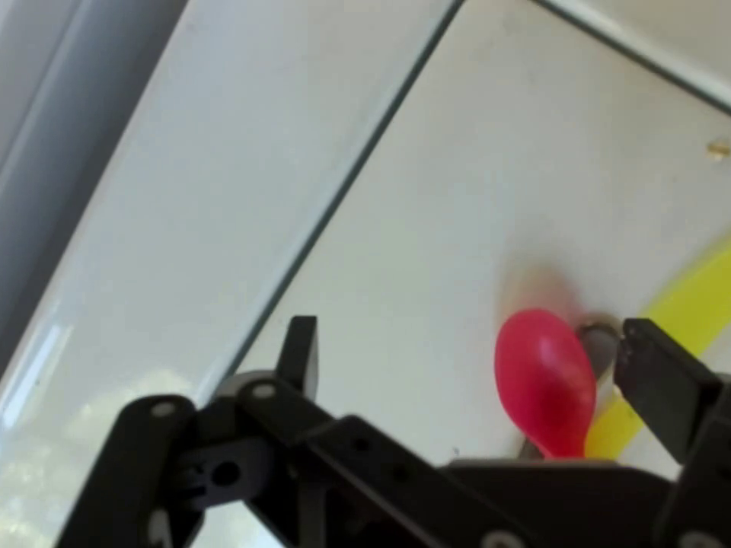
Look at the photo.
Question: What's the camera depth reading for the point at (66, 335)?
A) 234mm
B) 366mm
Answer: A) 234mm

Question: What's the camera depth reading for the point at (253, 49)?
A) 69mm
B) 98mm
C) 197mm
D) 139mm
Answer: C) 197mm

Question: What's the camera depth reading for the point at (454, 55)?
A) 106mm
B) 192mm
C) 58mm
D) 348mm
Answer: B) 192mm

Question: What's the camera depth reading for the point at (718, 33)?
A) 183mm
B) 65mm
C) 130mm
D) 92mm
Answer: A) 183mm

